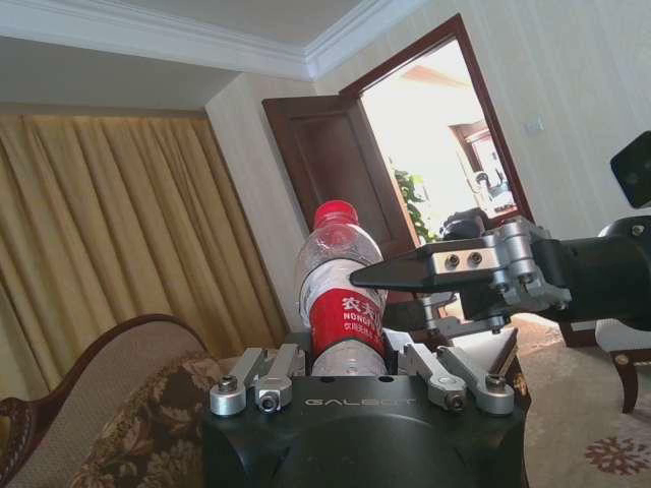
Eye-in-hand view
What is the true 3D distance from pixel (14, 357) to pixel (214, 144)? 1.98m
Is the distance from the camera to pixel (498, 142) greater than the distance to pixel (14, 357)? yes
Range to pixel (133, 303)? 2.46m
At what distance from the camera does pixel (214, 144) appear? 3.21m
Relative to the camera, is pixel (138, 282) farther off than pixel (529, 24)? yes
